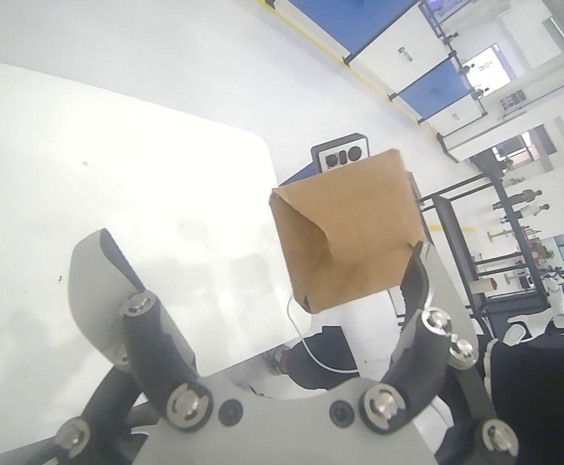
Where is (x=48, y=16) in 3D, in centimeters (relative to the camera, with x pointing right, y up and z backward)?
(-116.4, 107.4, -119.2)

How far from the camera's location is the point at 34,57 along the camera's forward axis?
3.622 ft

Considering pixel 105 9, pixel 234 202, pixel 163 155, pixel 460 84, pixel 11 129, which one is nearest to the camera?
pixel 11 129

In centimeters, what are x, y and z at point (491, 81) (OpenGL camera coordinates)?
(418.4, 302.4, -487.2)

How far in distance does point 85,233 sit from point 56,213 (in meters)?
0.052

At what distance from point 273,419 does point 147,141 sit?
62.4 cm

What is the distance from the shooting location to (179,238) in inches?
21.12

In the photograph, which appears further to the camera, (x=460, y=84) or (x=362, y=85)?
(x=460, y=84)

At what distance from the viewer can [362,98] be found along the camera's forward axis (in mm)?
3776

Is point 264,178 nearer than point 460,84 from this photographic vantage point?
Yes

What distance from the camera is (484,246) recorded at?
472.4 centimetres

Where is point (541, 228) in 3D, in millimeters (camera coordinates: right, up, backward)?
(5270, 82, -4935)

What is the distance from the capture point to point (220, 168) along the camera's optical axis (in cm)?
67.3

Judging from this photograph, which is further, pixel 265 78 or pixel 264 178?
pixel 265 78

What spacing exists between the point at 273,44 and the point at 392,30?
2.018 metres

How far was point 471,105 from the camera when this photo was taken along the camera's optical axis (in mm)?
5067

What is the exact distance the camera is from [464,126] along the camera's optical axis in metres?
5.630

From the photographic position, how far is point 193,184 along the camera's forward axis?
60.4 centimetres

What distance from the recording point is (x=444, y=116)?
210.59 inches

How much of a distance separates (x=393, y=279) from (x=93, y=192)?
1.675 ft

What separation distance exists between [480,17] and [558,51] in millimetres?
1520

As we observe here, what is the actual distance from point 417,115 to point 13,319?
6388 millimetres

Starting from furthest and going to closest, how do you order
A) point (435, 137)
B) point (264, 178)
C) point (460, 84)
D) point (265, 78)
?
1. point (435, 137)
2. point (460, 84)
3. point (265, 78)
4. point (264, 178)
